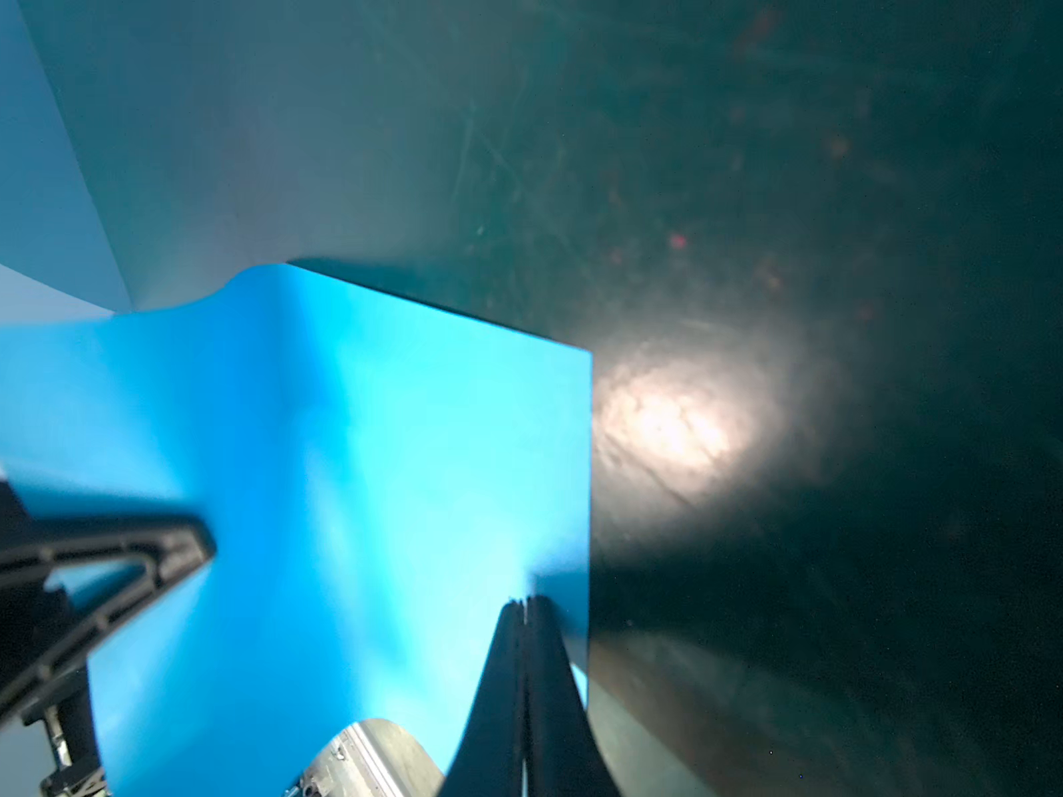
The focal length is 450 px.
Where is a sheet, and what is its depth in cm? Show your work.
Position in the image: (357, 484)
Endpoints: (244, 273), (334, 733)
Size in pixels = sqrt((334 - 244)^2 + (733 - 273)^2) = 469 px
Real size ≈ 15.1 cm
Depth = focal length * real size / size in pixels = 450 * 15.1 / 469 = 14.5 cm
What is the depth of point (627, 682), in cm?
8.1
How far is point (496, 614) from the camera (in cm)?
10.3
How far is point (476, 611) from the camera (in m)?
0.108
